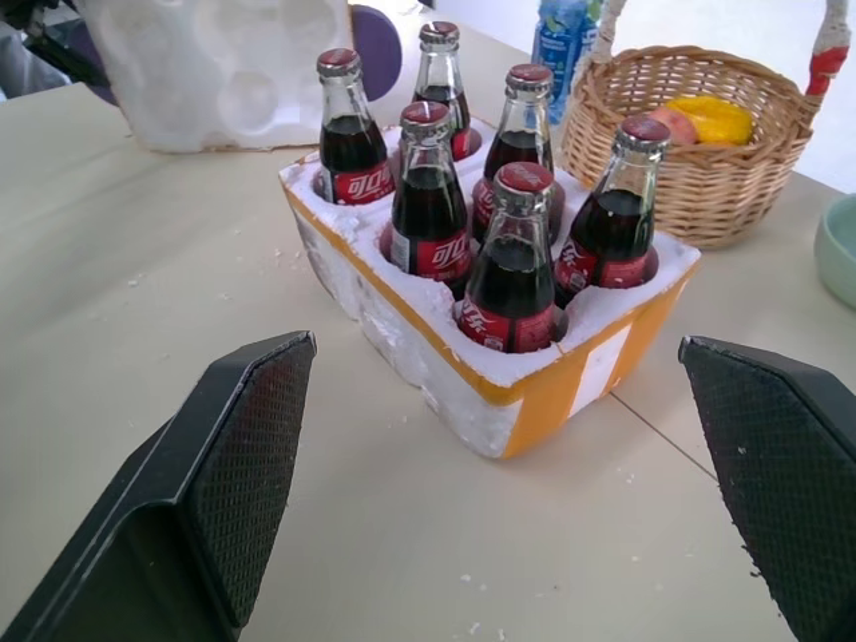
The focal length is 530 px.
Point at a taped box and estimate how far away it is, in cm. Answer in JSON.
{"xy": [503, 401], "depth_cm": 26.9}
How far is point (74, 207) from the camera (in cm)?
54.6
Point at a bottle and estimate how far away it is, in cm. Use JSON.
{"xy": [607, 253], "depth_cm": 29.9}
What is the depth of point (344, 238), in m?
0.34
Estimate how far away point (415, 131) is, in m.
0.28
